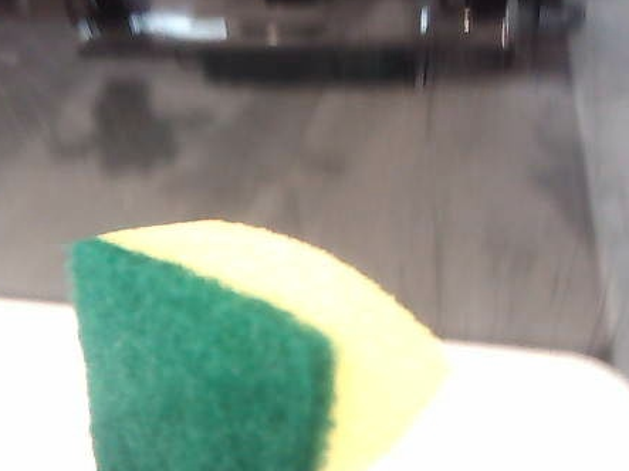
[request] Please tell me the depth of point column 97, row 7 as seen from the camera. Roughly is fine. Tell me briefly.
[reply] About 43 inches.
[request] distance between point column 592, row 410 and point column 452, row 429? Roughly is fine. Tell me briefly.
[reply] Just about 4 inches.
[request] Point column 456, row 463 — depth? Roughly is fine. Answer in a sentence.
[reply] Point column 456, row 463 sits about 19 inches away.
[request] Along the viewing direction, how far away is point column 514, row 420? Roughly is fine. Tell me briefly.
[reply] Roughly 20 inches.
[request] How far away from the viewer does point column 592, row 410 sit? Roughly is fine. Answer in a sentence.
[reply] I'd say 20 inches.
[request] Need depth of point column 616, row 403 from the camera. Roughly is fine. Answer in a sentence.
[reply] The camera is 20 inches from point column 616, row 403.
